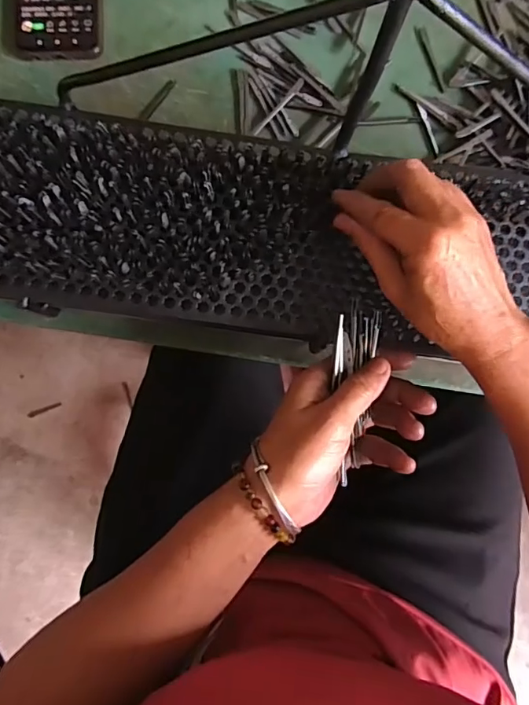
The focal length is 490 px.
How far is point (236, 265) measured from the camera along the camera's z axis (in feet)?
1.125

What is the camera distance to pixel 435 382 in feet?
1.360

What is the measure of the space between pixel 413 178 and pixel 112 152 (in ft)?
0.669

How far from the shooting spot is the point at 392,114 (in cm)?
41.7

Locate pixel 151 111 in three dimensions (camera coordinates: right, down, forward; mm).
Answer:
(-100, -214, 416)

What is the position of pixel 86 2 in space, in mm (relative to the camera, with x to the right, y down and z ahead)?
(-159, -313, 412)

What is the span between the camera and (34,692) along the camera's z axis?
0.295 m

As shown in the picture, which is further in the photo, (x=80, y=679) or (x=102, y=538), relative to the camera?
(x=102, y=538)

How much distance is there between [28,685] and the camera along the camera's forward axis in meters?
0.299

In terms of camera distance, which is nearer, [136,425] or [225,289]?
[225,289]

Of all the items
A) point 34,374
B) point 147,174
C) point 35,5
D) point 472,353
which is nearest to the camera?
point 472,353

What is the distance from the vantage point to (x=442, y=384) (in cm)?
41.4

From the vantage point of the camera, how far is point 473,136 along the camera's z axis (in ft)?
1.340

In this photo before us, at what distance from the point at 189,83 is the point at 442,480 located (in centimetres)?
43.1

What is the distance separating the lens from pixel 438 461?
459 mm

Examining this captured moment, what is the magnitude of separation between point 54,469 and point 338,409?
86.6 cm

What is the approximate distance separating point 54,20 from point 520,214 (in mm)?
424

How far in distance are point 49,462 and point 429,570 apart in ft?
2.638

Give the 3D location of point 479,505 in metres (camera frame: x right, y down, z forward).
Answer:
(0.196, 0.137, 0.450)

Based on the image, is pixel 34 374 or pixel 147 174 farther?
pixel 34 374

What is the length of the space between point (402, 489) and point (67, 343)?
0.777m

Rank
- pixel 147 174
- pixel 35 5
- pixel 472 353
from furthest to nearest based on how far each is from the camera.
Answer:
pixel 35 5
pixel 147 174
pixel 472 353

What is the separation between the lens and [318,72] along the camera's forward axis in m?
0.413
